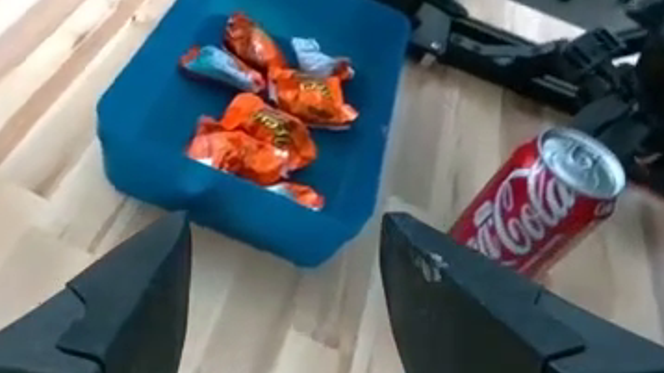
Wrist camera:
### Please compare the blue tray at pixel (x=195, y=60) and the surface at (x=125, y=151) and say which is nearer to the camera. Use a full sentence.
Of the blue tray at pixel (x=195, y=60) and the surface at (x=125, y=151), the shallower in depth is the surface at (x=125, y=151).

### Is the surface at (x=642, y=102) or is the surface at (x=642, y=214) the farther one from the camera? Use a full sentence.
Of the pair the surface at (x=642, y=102) and the surface at (x=642, y=214), the one farther out is the surface at (x=642, y=214).

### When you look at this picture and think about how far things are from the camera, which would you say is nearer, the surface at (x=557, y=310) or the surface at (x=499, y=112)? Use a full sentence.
For the surface at (x=557, y=310) versus the surface at (x=499, y=112), closer to the camera is the surface at (x=557, y=310).

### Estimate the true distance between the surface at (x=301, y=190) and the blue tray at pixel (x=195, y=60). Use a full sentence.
A string stretched from the surface at (x=301, y=190) to the blue tray at pixel (x=195, y=60) would measure 15.2 centimeters.

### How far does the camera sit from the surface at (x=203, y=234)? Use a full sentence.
Along the camera's viewing axis, the surface at (x=203, y=234) is 40.8 centimeters out.

